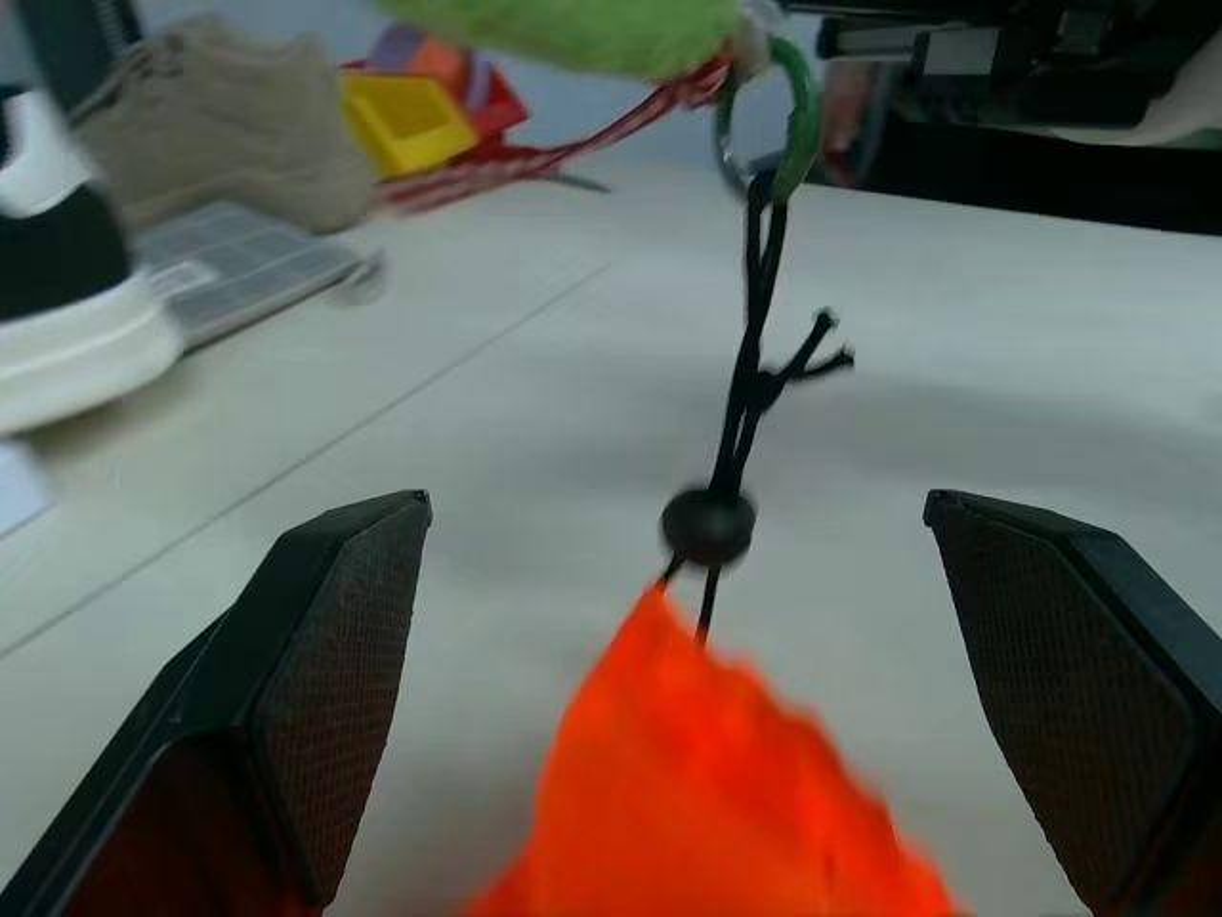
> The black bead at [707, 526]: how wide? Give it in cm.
Approximately 1.7 cm.
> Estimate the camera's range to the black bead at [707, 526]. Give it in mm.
Approximately 134 mm.
